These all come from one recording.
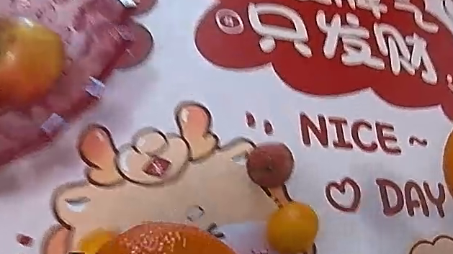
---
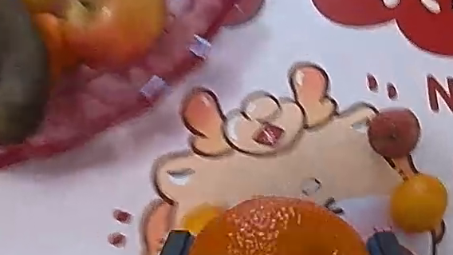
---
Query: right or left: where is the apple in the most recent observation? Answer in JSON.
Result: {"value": "left"}
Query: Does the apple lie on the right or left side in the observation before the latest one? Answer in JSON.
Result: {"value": "left"}
